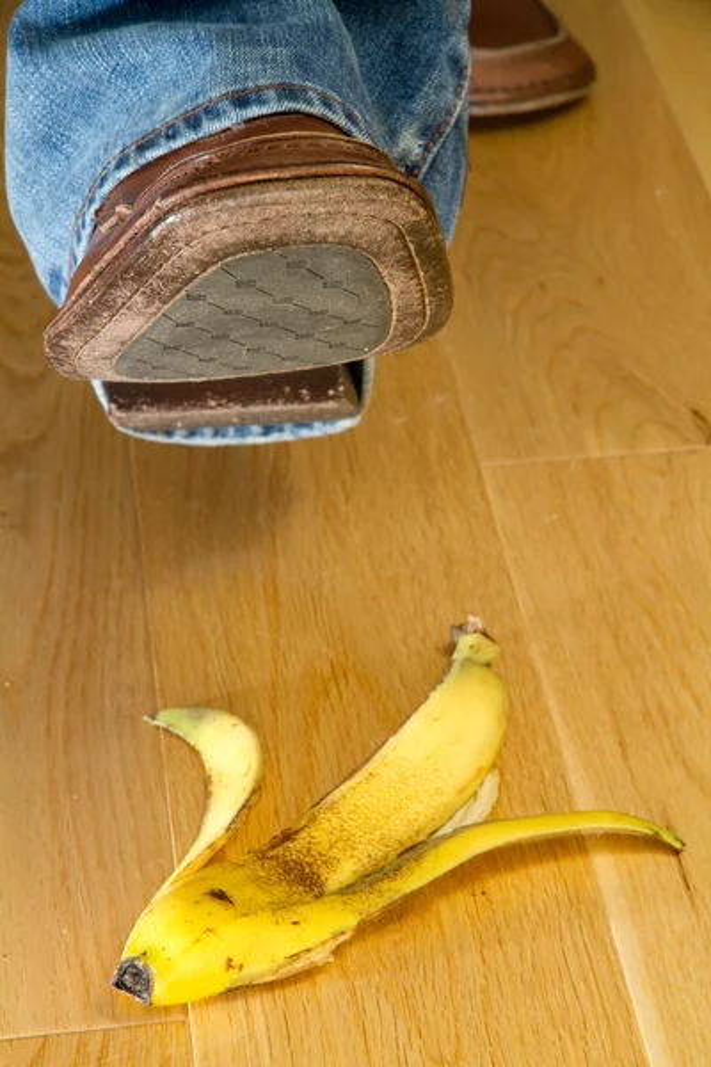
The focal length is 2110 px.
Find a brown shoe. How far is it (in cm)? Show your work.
Pixel: (251, 269)
Endpoints: (52, 322), (436, 219)
Size in the image = sqrt((436 - 52)^2 + (322 - 219)^2) = 398 px
Actual size: about 11.5 cm
Distance = focal length * actual size / size in the image = 2110 * 11.5 / 398 = 61.0 cm
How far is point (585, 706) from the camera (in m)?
0.746
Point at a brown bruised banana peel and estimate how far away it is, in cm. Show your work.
Pixel: (336, 843)
Endpoints: (112, 982), (502, 737)
Size in the image = sqrt((502 - 112)^2 + (982 - 737)^2) = 461 px
Actual size: about 14.6 cm
Distance = focal length * actual size / size in the image = 2110 * 14.6 / 461 = 66.8 cm
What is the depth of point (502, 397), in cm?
87.3
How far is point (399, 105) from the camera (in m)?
0.725
